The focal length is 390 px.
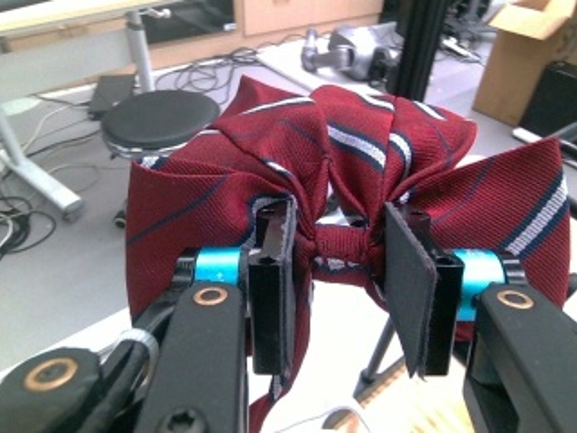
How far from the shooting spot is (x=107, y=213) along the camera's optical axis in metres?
1.382

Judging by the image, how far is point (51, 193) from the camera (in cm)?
134.5

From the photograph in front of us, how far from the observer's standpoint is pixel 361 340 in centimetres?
31.5

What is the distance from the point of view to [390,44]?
7.474 ft

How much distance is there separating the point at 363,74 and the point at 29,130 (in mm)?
1674

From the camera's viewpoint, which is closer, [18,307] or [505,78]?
[18,307]

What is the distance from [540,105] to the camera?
1.780 m

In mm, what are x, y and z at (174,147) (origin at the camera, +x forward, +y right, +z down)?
(963, -279, -170)

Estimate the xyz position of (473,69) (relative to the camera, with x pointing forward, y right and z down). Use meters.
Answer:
(2.612, 1.264, -1.004)

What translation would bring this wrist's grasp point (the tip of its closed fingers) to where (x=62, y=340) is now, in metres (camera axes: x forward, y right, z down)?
(0.909, -0.598, 0.313)

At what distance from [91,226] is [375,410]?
1296 mm

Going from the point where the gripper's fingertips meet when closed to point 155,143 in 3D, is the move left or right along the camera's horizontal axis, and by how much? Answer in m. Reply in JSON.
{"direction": "left", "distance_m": 0.333}

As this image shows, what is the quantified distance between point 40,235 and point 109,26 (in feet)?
2.947

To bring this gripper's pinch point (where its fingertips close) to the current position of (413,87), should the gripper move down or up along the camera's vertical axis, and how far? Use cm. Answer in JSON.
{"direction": "up", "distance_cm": 43.7}

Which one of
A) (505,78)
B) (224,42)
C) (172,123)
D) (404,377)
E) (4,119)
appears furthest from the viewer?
(224,42)

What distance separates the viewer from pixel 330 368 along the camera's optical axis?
0.966ft

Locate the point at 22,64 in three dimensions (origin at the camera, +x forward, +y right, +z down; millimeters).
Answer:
(1317, -887, -509)

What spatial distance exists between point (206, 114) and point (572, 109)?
1612 mm

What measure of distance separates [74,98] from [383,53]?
1635mm

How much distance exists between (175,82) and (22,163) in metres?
1.013

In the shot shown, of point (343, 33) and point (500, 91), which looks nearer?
point (500, 91)

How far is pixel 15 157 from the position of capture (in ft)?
4.679

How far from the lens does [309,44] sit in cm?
234.6

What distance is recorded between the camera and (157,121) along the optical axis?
1.007 m

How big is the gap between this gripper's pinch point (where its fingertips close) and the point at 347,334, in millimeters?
228

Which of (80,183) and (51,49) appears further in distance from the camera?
(80,183)

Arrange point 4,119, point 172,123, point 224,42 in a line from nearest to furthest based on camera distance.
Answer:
point 172,123, point 4,119, point 224,42
